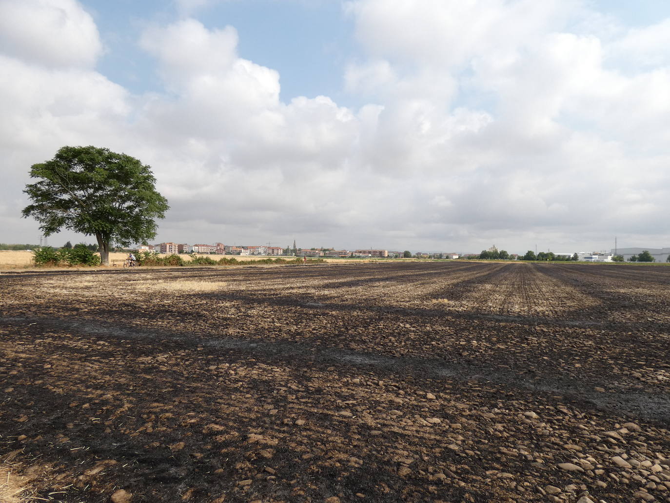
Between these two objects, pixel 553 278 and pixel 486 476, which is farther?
pixel 553 278

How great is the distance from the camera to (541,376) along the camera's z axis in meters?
4.17

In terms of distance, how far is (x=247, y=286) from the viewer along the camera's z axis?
15734mm

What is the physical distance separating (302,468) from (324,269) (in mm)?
35788

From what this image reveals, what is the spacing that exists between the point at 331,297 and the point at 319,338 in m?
5.89

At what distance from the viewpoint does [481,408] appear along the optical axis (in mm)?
3184

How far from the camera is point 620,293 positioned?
15445mm

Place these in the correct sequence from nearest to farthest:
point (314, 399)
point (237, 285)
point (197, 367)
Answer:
point (314, 399)
point (197, 367)
point (237, 285)

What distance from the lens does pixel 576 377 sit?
13.6 ft

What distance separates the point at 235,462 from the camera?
7.24 feet

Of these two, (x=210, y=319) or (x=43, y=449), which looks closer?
(x=43, y=449)

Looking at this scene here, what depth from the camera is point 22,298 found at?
9758 millimetres

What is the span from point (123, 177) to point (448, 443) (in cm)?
3856

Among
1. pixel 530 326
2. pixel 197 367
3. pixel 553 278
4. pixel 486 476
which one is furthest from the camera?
pixel 553 278

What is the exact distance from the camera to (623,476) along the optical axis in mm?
2154

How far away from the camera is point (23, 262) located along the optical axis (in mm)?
34375

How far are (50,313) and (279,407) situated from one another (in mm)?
7706

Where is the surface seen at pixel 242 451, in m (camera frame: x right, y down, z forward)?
(-0.69, 1.49, 2.35)

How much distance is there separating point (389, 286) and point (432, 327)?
9562 millimetres

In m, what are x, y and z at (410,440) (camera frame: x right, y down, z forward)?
(0.61, 1.53, 2.55)

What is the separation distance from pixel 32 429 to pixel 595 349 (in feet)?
25.0

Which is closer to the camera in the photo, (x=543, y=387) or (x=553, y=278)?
(x=543, y=387)

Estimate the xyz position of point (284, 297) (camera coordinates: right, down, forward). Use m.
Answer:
(-1.87, 1.70, 11.66)
